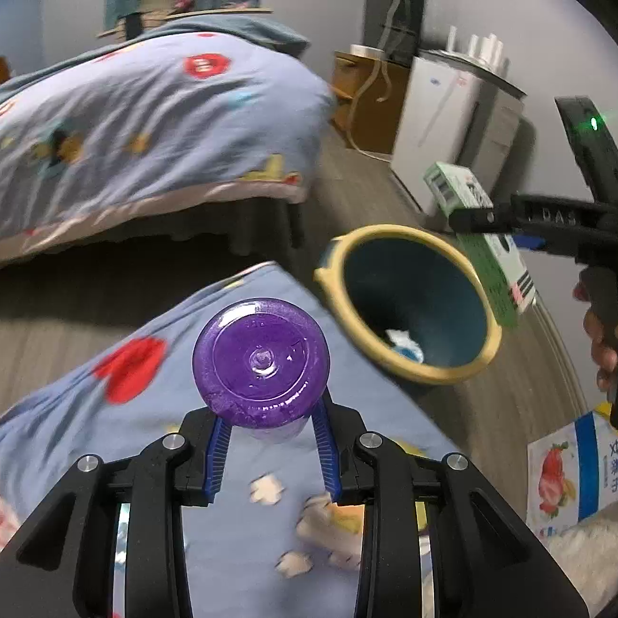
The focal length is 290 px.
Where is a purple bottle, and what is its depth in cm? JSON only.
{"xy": [262, 357], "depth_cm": 8.5}
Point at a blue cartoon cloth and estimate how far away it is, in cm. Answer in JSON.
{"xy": [235, 539], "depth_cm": 20.4}
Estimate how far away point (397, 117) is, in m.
1.07
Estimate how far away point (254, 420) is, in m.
0.08
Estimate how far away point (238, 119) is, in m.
0.33
